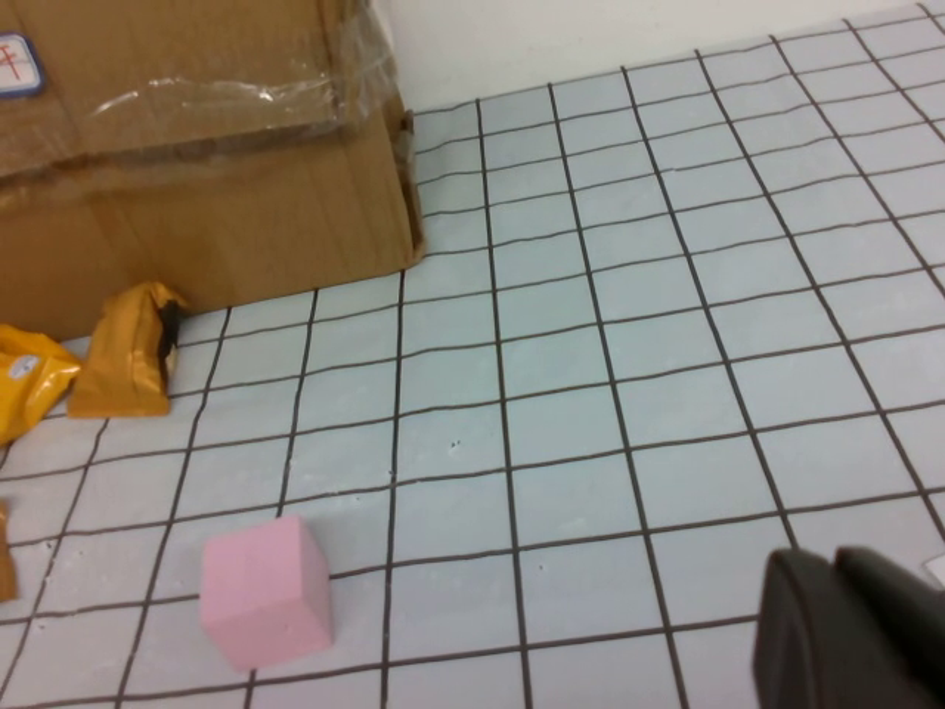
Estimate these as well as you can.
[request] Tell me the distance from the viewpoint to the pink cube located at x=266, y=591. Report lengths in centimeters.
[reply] 32.1cm.
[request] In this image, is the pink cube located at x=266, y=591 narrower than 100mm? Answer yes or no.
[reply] Yes.
